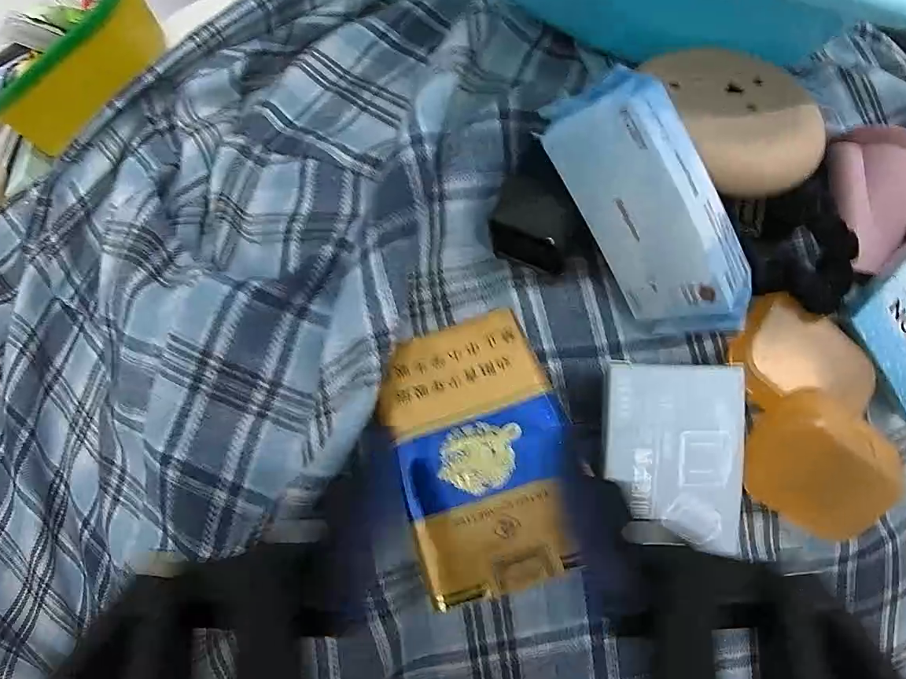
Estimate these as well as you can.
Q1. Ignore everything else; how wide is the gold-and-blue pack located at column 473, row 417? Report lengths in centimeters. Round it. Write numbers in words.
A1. Five centimetres.

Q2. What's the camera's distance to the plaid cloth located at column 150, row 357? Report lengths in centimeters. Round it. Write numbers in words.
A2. Fifteen centimetres.

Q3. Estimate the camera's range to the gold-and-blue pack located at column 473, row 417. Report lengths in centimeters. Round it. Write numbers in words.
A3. Fourteen centimetres.

